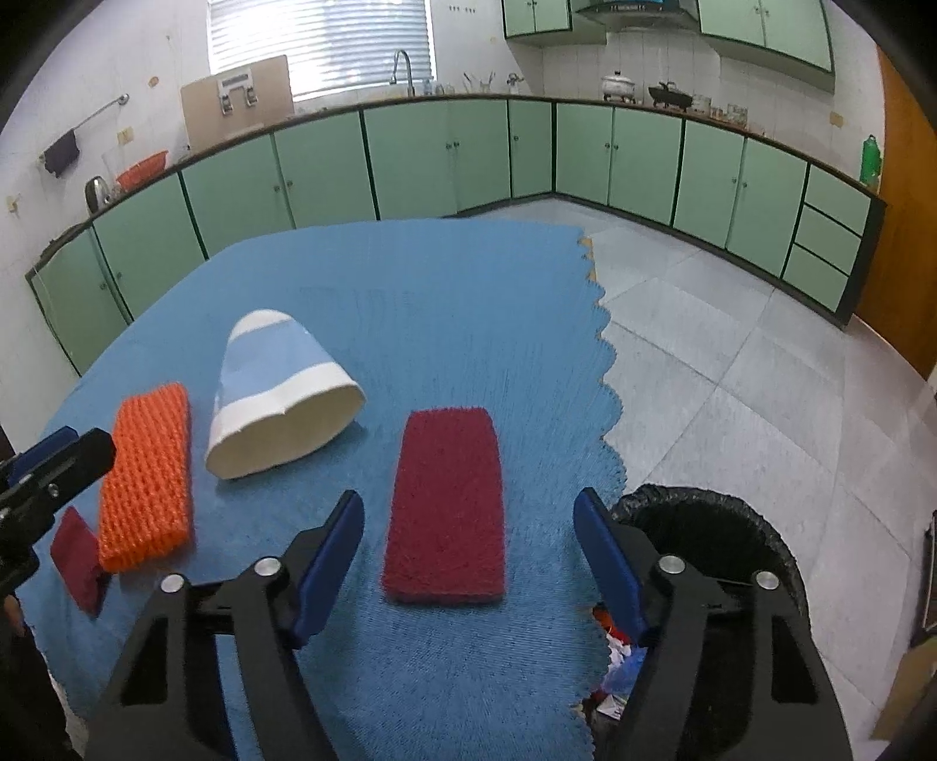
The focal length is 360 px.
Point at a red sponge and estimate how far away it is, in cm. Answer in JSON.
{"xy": [444, 556], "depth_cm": 10.8}
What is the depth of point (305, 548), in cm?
7.7
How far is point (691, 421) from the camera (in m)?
0.788
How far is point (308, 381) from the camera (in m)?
0.144
